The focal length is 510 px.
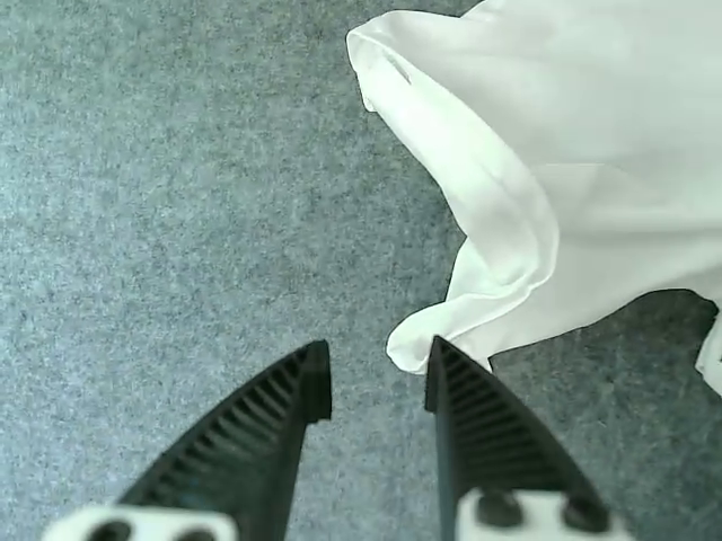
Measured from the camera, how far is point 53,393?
319 mm

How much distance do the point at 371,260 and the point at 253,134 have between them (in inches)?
4.05

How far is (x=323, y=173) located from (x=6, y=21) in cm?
24.0

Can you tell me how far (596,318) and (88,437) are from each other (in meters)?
0.301

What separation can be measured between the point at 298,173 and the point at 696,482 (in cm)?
26.6

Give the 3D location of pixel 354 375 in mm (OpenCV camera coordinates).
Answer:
(-3, 59, 287)

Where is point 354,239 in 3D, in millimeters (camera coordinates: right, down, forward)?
(-3, -18, 288)

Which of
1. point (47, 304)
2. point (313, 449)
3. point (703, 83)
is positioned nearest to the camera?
point (703, 83)

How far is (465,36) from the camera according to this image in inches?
10.05

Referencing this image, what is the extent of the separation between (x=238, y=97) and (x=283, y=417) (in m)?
0.246

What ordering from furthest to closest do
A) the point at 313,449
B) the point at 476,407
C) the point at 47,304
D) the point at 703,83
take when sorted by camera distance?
the point at 47,304
the point at 313,449
the point at 703,83
the point at 476,407

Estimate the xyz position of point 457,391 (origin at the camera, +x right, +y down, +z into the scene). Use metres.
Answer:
(0.021, 0.026, 0.110)

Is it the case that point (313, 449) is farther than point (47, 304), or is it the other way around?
point (47, 304)

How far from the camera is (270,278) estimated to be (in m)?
0.297

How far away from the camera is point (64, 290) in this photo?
0.319 metres

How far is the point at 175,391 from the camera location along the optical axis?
1.003 ft

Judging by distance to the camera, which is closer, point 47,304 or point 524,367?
point 524,367

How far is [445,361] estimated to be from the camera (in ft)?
0.399

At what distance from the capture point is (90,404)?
315 mm

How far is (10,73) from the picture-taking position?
12.95 inches

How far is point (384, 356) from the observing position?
0.933ft

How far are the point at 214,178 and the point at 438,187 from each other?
13.2cm
